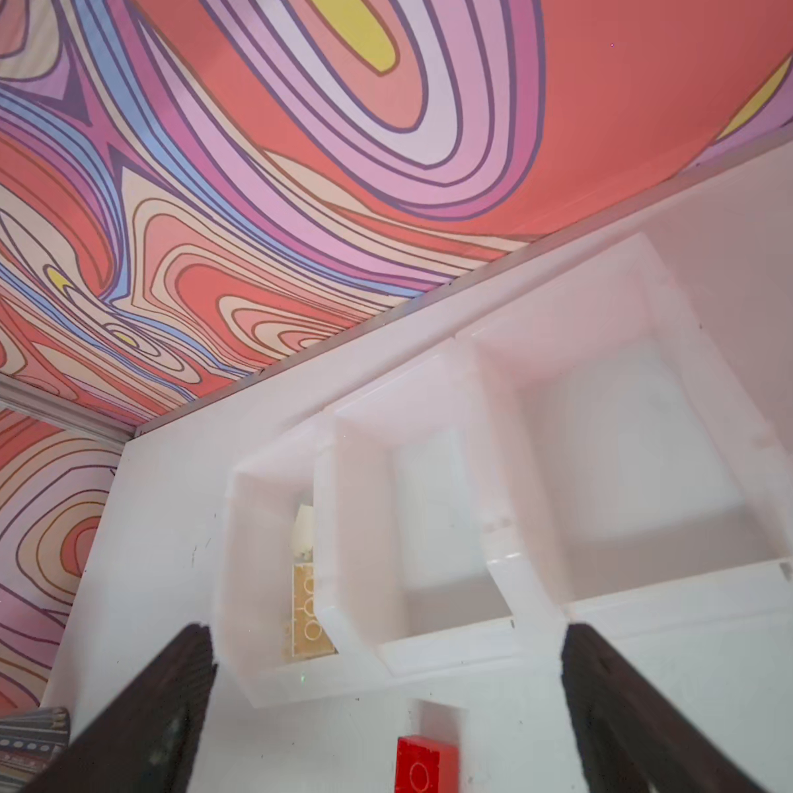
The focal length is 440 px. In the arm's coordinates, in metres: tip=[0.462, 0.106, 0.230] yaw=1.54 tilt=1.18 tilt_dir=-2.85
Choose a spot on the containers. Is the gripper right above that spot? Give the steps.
Containers: pixel (492, 439)
Going straight down, the gripper lands at: (621, 688)
Offset right in the picture: about -0.016 m
Offset up in the picture: about 0.111 m
Picture right, in the arm's axes = (cos(yaw), sin(yaw)) = (cos(1.54), sin(1.54)) = (0.031, 1.000)
Picture up, in the arm's axes = (-sin(yaw), cos(yaw)) = (-1.000, 0.031)
Move = offset right * picture right + offset up * picture up = -0.016 * (0.031, 1.000) + 0.111 * (-1.000, 0.031) = (-0.111, -0.013) m
New position = tip + move = (0.462, 0.106) + (-0.111, -0.013) = (0.351, 0.093) m
Distance to move = sqrt((-0.111)^2 + (-0.013)^2) = 0.112 m
Lined up (within 0.02 m)? 0.112 >= 0.02, so no
